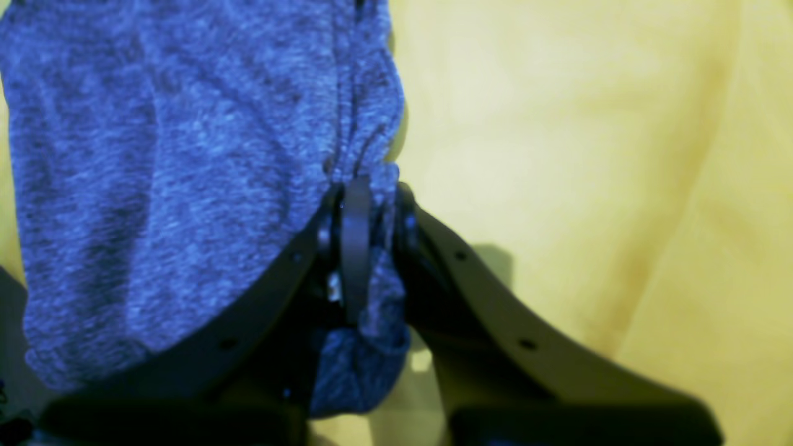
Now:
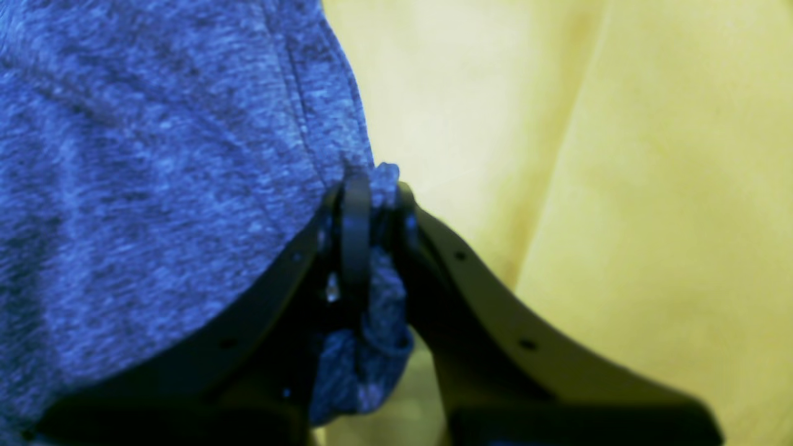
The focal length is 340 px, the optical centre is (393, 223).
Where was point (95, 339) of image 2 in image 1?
hidden
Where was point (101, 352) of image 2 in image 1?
hidden
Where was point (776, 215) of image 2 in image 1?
out of view
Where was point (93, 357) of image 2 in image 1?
hidden
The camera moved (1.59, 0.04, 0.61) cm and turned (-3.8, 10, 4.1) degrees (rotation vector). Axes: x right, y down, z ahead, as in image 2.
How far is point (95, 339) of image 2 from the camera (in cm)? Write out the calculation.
Match in image 1: hidden, so can't triangulate
Estimated depth ≈ 11.8 cm
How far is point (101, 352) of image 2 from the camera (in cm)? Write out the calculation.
Match in image 1: hidden, so can't triangulate
Estimated depth ≈ 11.9 cm
